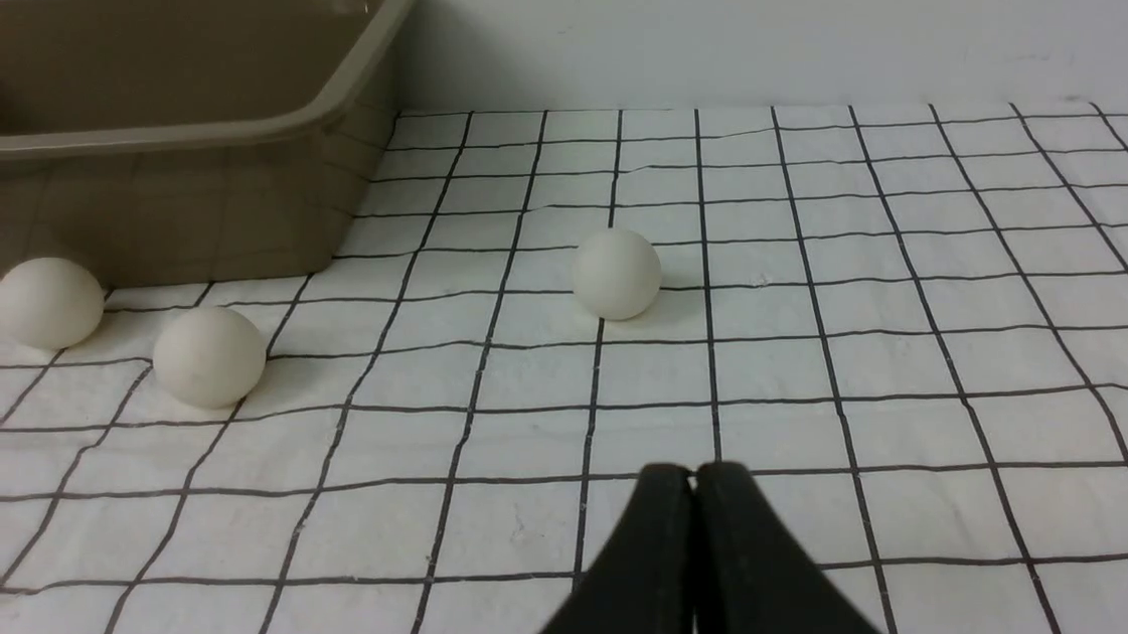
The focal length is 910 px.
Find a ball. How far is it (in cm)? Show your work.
Location: (615, 262)
Edge pixels: (616, 228), (616, 319)
Span in the image = 319 - 228 = 91 px
Physical span ≈ 3.9 cm
Distance = focal length * physical span / span in the image = 910 * 3.9 / 91 = 39.0 cm
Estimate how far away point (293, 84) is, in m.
0.568
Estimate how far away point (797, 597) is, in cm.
8.3
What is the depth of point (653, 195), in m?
0.496
